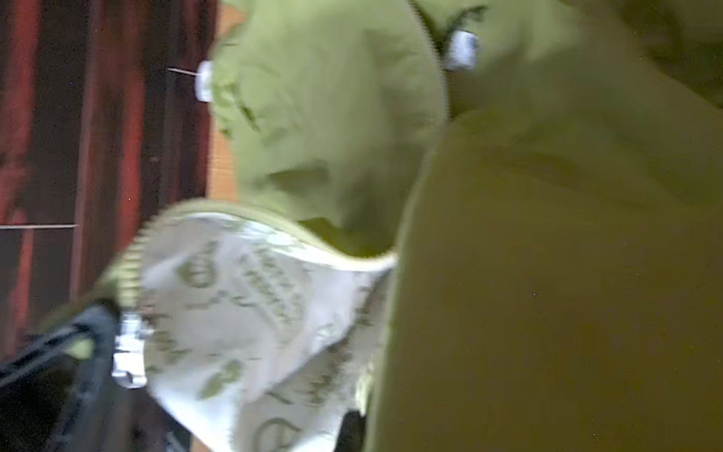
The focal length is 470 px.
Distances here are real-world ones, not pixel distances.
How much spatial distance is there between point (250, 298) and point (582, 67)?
208 mm

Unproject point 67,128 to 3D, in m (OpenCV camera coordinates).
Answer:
(-0.404, -0.128, 0.638)

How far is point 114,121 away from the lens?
2.220 feet

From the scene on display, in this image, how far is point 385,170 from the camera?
0.375 m

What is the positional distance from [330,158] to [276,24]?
13.4cm

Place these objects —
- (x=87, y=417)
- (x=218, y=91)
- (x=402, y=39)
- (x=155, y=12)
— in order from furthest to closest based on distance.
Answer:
(x=155, y=12) → (x=218, y=91) → (x=402, y=39) → (x=87, y=417)

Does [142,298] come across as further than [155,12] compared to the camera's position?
No

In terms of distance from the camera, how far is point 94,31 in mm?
643

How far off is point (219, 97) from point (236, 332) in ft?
1.259

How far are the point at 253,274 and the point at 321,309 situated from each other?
0.218 ft

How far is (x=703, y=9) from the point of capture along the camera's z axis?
9.01 inches

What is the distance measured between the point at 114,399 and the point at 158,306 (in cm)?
3.8

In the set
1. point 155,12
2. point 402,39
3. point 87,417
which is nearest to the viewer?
point 87,417

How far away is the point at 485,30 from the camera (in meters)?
0.328

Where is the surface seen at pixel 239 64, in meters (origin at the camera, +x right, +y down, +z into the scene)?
(-0.132, -0.165, 0.495)

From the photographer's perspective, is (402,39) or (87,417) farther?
(402,39)

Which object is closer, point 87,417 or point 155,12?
point 87,417

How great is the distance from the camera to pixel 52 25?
1.998ft

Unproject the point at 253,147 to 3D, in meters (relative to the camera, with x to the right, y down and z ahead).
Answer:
(-0.116, -0.081, 0.499)

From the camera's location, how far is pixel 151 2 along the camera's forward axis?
2.257ft

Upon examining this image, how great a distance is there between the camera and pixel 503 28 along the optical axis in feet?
1.031

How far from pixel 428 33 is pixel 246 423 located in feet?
0.934

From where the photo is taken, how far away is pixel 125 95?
682 mm
